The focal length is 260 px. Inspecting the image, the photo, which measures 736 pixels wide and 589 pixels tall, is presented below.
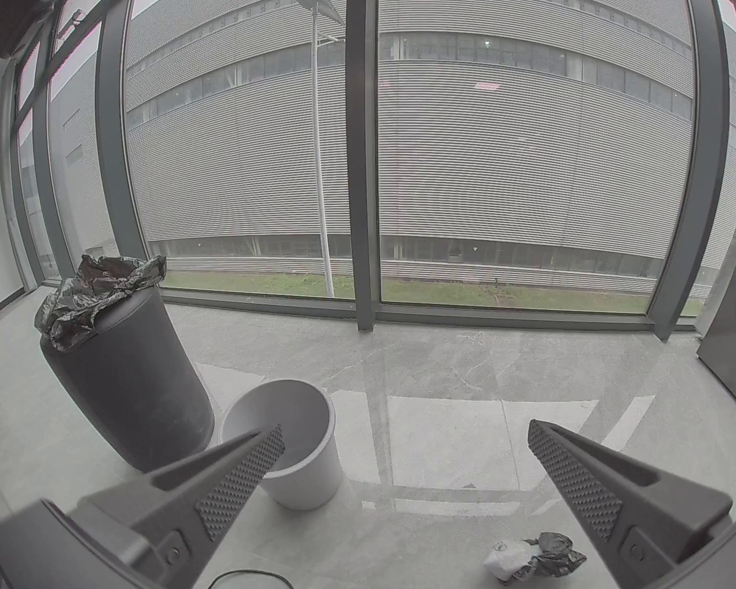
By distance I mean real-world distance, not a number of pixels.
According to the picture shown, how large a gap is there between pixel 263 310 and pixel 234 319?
155 millimetres

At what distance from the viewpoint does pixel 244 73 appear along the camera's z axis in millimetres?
811

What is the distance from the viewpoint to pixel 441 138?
2.632ft

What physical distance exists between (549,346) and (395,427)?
69.5 cm

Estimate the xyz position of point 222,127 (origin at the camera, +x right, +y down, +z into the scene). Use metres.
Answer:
(-0.636, -0.699, 0.935)

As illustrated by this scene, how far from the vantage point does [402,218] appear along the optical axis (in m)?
0.978

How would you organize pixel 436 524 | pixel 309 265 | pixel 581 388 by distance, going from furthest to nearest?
pixel 309 265 → pixel 581 388 → pixel 436 524

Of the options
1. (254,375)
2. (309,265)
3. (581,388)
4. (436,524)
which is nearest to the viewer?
(436,524)

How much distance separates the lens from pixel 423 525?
44.0 centimetres

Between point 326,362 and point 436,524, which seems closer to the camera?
point 436,524

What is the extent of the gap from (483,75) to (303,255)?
1002 millimetres

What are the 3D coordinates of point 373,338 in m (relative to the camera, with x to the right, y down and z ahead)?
(0.023, 0.176, 1.050)

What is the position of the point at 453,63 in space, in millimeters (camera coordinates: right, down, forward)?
(261, -773, 666)

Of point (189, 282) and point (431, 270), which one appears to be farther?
point (189, 282)

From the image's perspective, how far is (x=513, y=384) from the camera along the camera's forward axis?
755 millimetres

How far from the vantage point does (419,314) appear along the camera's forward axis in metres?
1.105

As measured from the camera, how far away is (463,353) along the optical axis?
3.033 ft

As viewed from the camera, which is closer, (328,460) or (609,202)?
(328,460)

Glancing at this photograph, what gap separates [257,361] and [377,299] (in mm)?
544

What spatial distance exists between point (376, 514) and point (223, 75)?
61.09 inches

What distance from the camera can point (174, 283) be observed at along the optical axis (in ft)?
4.752

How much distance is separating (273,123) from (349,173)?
41.6 cm

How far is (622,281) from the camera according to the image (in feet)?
2.871
